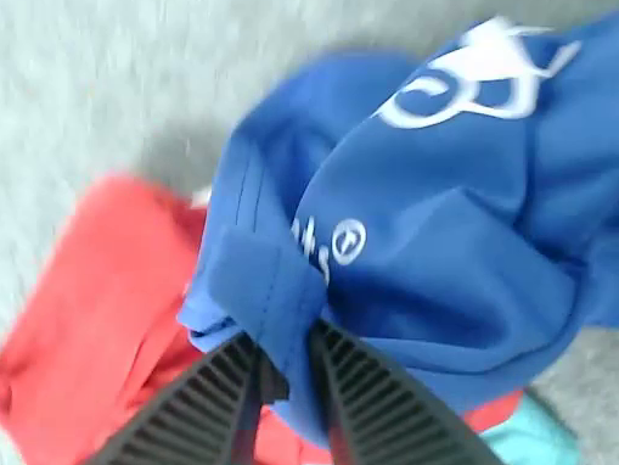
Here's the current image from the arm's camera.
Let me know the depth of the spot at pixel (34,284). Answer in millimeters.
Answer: 340 mm
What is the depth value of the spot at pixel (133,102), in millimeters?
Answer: 313 mm
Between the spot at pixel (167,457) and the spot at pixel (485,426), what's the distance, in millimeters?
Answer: 194 mm
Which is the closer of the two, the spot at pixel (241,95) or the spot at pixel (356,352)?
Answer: The spot at pixel (356,352)
